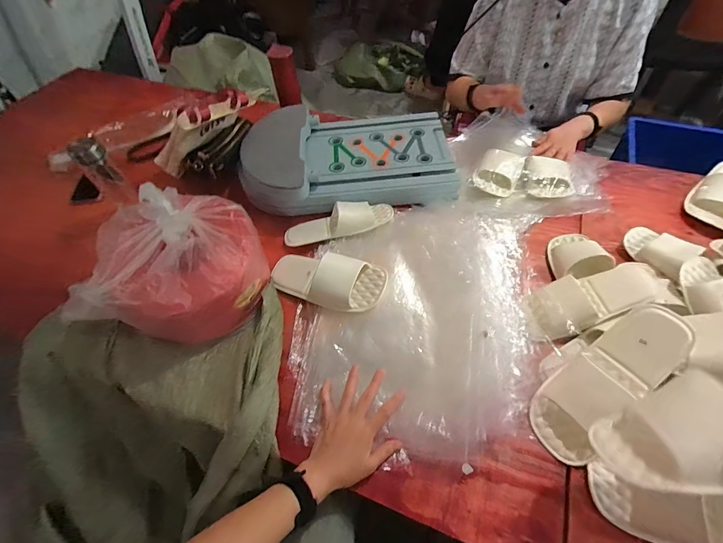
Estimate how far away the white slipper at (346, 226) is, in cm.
78.8
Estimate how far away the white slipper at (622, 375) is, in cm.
52.7
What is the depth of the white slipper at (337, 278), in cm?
68.9
